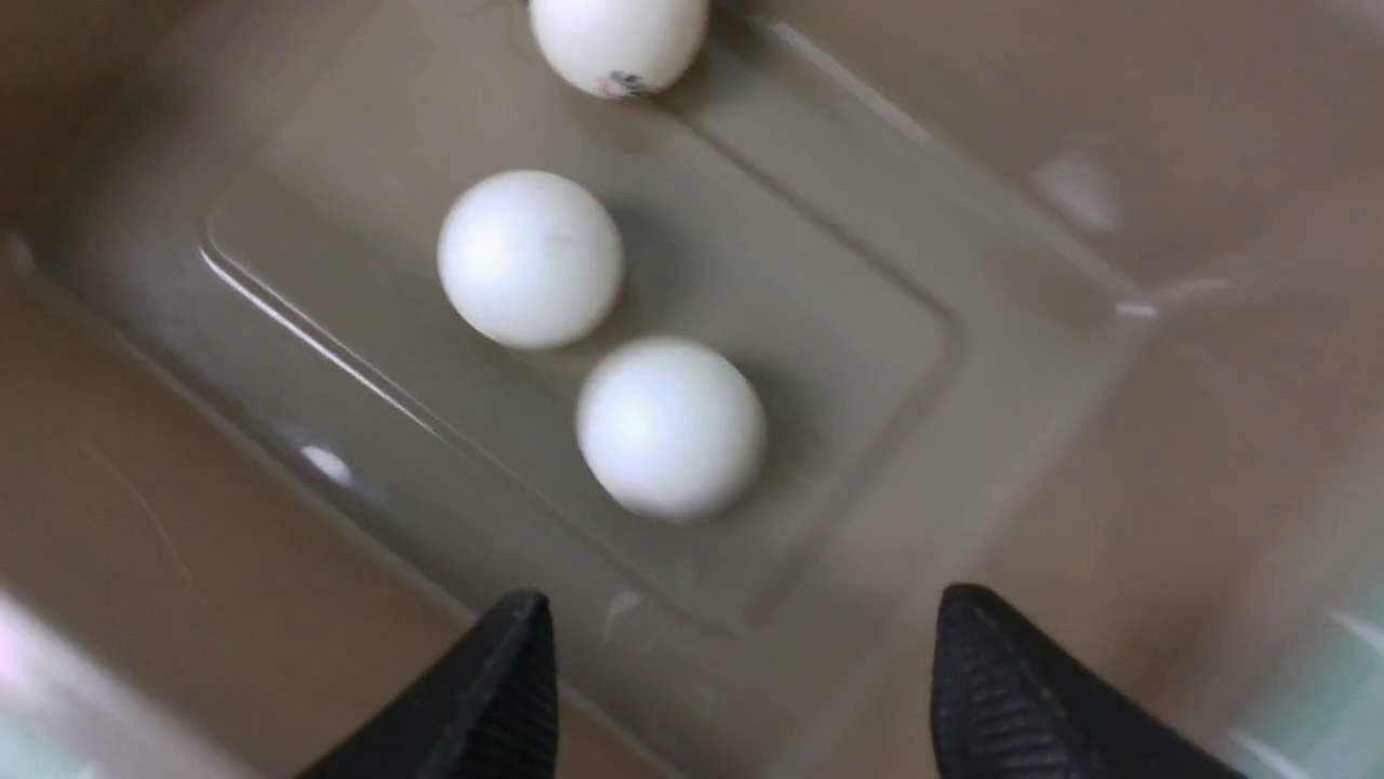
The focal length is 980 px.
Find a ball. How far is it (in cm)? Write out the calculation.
Pixel: (531, 255)
Endpoints: (438, 260), (622, 260)
Size in the image = 622 − 438 = 184 px
True size ≈ 4.0 cm
Depth = focal length × true size ÷ size in the image = 980 × 4.0 ÷ 184 = 21.3 cm
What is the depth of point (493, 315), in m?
0.213
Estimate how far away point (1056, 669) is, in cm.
9.3
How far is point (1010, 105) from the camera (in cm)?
22.6
